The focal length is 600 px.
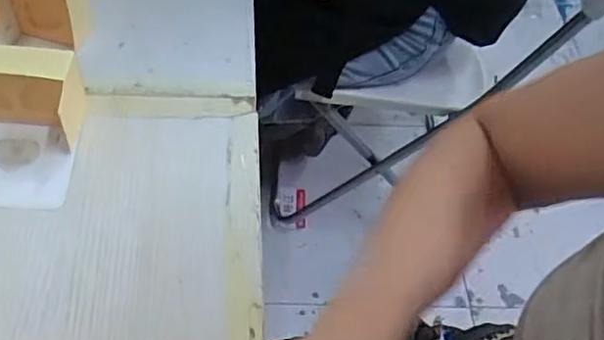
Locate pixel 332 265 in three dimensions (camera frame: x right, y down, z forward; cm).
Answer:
(5.9, 19.6, 125.9)

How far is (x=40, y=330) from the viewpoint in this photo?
384 millimetres

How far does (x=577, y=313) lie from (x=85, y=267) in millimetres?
301

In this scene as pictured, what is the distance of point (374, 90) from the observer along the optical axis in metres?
0.946

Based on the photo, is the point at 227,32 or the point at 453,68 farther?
the point at 453,68

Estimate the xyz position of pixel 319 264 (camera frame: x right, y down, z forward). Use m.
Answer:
(0.032, 0.194, 1.256)

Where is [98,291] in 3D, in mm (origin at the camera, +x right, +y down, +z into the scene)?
(-142, 84, 402)

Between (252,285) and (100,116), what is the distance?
191 mm

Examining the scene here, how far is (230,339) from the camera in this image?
0.397 metres

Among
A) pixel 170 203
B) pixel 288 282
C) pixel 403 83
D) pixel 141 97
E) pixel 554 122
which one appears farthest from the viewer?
pixel 288 282

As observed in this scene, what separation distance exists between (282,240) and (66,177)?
855 millimetres

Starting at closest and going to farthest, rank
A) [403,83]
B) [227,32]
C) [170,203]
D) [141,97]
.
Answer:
[170,203], [141,97], [227,32], [403,83]

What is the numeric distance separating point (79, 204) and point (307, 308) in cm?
81.5

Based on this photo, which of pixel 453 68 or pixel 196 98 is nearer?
pixel 196 98

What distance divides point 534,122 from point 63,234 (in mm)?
328

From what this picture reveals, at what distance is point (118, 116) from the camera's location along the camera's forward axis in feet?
1.583

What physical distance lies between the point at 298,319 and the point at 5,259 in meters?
0.824

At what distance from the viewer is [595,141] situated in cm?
36.3

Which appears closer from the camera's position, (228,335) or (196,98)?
(228,335)

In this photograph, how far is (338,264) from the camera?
1.259 meters

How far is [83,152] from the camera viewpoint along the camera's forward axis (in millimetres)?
453

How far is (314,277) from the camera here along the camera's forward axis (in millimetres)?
1240

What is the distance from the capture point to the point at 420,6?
2.755 ft
